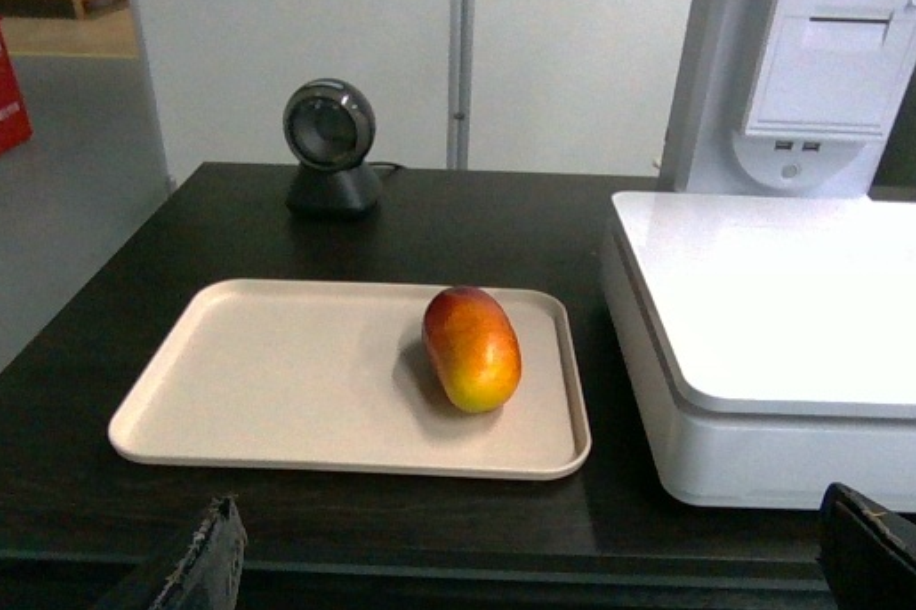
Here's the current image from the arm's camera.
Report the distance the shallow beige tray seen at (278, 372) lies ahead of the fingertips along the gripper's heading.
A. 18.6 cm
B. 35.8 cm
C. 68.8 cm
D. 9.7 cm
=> B
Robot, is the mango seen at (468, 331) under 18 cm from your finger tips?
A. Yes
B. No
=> B
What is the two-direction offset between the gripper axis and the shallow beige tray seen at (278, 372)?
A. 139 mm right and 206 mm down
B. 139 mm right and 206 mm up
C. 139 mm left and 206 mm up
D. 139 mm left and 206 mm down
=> D
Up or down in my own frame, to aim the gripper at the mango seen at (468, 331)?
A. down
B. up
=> A
